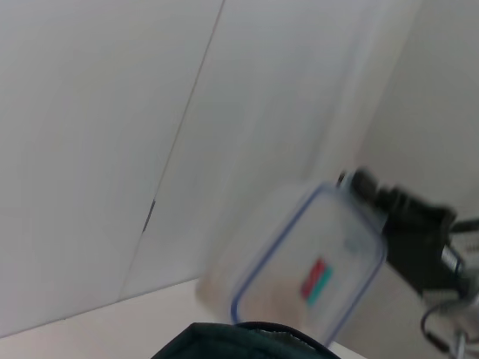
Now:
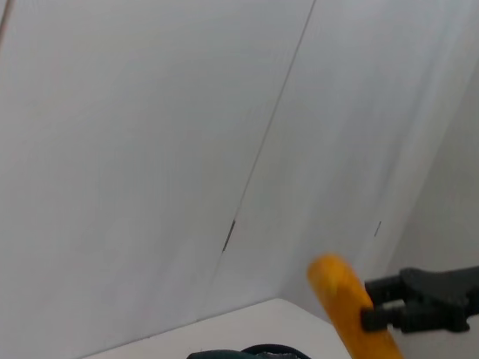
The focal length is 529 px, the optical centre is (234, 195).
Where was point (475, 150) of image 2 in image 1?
[398, 130]
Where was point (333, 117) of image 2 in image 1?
[255, 98]
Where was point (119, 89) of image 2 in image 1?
[18, 67]
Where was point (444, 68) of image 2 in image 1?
[367, 51]
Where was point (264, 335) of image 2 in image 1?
[187, 312]
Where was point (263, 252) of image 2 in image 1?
[186, 231]
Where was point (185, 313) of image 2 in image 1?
[104, 293]
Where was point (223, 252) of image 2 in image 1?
[143, 232]
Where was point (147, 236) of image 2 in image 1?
[58, 217]
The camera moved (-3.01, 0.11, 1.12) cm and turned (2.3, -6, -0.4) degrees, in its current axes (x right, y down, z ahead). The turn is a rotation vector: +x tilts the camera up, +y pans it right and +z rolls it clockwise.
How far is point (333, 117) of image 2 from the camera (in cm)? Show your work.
In image 1: (255, 98)
Lens distortion: small
Without the rotation = (255, 98) rotated by (-2.3, 6, 0.4) degrees = (311, 119)
Disparity in x = 311 − 333 = -22 px
Pixels from centre = 311 − 234 = 77 px
Depth = (focal length × move right − pixels from centre × move ahead) ÷ disparity = (529 × (-3.01) − 77 × 1.12) ÷ (-22) = (-1592.29 − 86.24) ÷ (-22) = -1678.53 ÷ (-22) = 76.3 cm
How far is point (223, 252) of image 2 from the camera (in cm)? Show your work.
In image 1: (143, 232)
Lens distortion: small
Without the rotation = (143, 232) rotated by (-2.3, 6, 0.4) degrees = (199, 252)
Disparity in x = 199 − 223 = -24 px
Pixels from centre = 199 − 234 = -35 px
Depth = (focal length × move right − pixels from centre × move ahead) ÷ disparity = (529 × (-3.01) − (-35) × 1.12) ÷ (-24) = (-1592.29 − (-39.2)) ÷ (-24) = -1553.09 ÷ (-24) = 64.7 cm
